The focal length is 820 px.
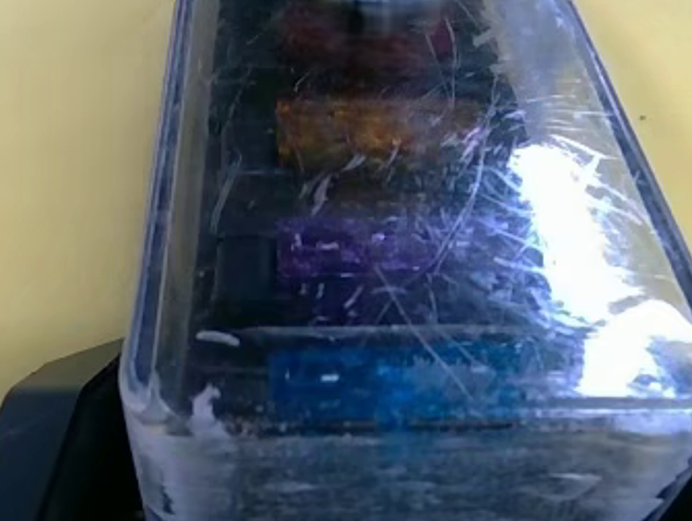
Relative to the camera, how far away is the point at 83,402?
6.9 centimetres

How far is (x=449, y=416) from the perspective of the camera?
5.6 cm

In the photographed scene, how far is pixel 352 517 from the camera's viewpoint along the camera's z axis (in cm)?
6.1

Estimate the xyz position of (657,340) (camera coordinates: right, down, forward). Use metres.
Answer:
(0.022, 0.006, 0.059)

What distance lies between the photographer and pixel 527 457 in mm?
59

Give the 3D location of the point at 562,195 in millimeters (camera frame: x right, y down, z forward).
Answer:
(18, -5, 70)

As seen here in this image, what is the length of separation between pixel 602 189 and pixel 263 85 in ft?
0.102

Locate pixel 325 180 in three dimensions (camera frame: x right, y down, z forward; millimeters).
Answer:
(-2, -7, 69)

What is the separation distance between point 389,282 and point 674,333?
2.1 cm

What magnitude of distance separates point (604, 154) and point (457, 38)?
0.71 inches

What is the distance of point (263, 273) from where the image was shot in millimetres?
62

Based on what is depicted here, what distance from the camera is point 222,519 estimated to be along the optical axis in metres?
0.060

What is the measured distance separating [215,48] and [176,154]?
0.014 m

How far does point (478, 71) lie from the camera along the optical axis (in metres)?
0.078

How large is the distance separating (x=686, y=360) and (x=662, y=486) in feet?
0.037

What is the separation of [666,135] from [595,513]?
89 millimetres

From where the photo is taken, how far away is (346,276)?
62 mm

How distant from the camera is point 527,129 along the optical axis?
7.4cm
